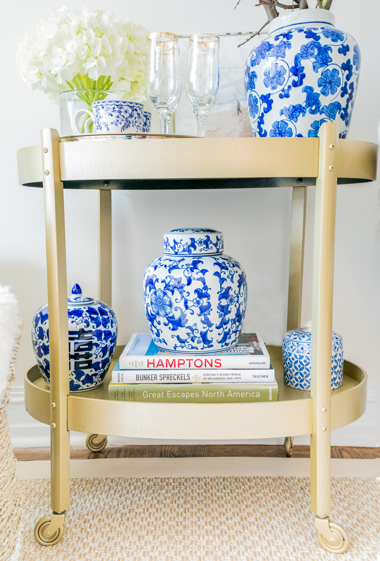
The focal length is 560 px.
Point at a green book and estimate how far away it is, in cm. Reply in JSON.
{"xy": [194, 392], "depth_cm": 97.7}
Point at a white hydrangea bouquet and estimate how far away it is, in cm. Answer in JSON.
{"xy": [84, 55], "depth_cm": 104.0}
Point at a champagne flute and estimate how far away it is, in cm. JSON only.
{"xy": [203, 76], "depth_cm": 101.0}
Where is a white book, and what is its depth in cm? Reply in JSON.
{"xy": [193, 376], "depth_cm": 99.0}
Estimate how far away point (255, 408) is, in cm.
93.2
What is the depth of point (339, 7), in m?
1.24
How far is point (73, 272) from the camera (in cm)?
136.3
